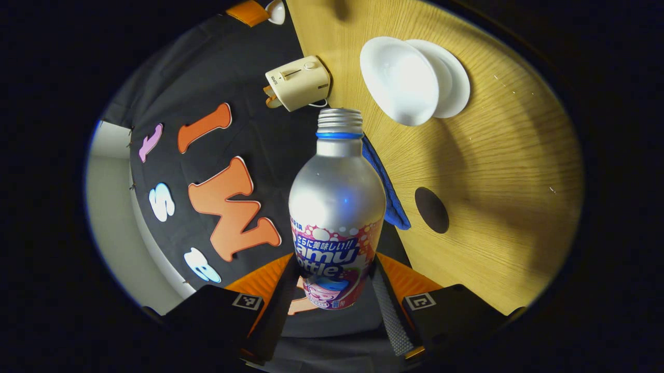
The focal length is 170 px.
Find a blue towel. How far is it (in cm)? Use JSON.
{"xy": [395, 215], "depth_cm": 39.9}
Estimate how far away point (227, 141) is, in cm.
52.9
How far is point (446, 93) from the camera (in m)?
0.078
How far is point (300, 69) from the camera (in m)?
0.307
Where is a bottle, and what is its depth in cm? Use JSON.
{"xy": [337, 192], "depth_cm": 8.1}
